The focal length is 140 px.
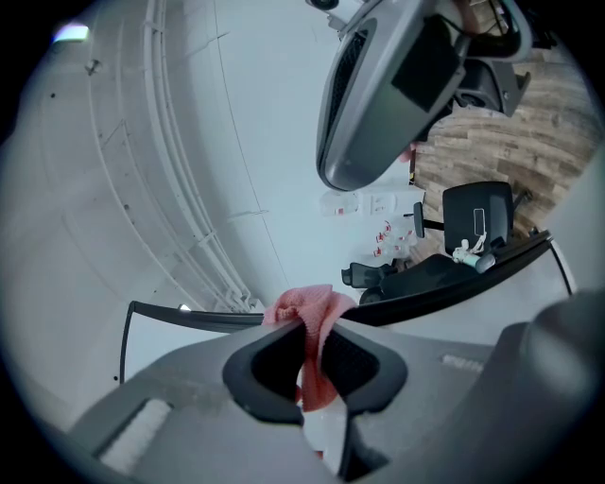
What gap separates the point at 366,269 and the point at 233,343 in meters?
2.33

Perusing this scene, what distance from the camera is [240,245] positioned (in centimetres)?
229.3

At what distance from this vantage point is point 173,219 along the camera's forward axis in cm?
168.1

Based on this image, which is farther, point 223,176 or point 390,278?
point 223,176

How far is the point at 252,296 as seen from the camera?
3.16 meters

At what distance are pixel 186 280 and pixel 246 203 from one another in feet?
5.55

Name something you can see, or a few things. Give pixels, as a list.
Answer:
- pink cloth [305,305]

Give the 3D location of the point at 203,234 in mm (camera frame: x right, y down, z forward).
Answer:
(-1262, -139, 1551)

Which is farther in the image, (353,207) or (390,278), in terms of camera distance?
(353,207)

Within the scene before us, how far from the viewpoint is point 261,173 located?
1.63 metres

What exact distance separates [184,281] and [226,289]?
75.1 cm

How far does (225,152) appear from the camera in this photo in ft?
4.81

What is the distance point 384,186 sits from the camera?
1.61 m

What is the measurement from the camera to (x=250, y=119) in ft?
4.12

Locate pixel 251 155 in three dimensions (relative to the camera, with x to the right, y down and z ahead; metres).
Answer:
(-0.649, -1.101, 1.503)

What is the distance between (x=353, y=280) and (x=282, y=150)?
7.229ft

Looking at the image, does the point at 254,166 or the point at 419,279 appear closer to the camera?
the point at 419,279

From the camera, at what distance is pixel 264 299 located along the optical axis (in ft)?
10.52
